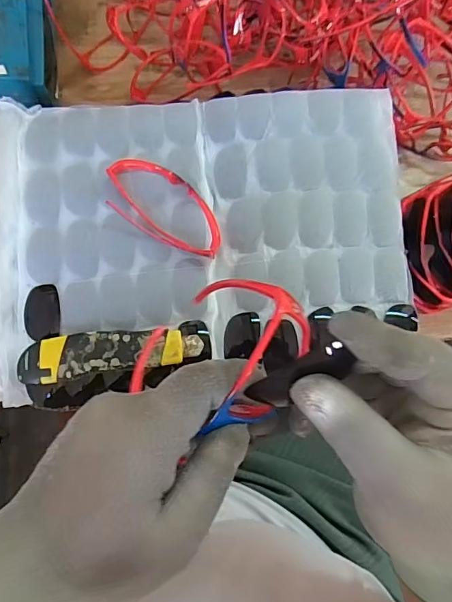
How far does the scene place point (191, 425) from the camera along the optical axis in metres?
0.194

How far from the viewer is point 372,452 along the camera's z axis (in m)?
0.196

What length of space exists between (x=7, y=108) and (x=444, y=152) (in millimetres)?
509

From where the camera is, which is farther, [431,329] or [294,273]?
[431,329]

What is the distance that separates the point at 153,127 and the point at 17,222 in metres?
0.164

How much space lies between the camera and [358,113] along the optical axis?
45.8 cm

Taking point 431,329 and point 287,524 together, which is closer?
point 287,524

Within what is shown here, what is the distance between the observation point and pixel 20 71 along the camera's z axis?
45.5 centimetres

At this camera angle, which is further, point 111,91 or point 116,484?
point 111,91

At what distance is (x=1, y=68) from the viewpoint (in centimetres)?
45.0

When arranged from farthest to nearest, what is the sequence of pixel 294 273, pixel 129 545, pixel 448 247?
1. pixel 448 247
2. pixel 294 273
3. pixel 129 545

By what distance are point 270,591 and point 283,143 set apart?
0.380 metres

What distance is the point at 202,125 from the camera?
1.499ft

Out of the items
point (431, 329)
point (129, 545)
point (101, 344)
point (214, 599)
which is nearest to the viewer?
point (129, 545)

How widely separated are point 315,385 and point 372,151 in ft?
1.086

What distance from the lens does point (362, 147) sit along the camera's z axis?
45.5 centimetres

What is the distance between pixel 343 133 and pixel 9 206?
33.3 centimetres

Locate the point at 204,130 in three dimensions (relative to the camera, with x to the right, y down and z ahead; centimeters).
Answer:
(-2.3, -17.3, 45.8)

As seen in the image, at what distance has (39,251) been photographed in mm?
422

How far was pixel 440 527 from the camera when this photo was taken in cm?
19.0

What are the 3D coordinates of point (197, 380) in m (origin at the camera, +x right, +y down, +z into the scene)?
(-0.013, 0.035, 0.198)

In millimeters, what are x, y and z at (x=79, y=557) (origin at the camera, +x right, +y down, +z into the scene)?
(-59, 102, 178)

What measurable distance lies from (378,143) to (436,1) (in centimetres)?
21.6
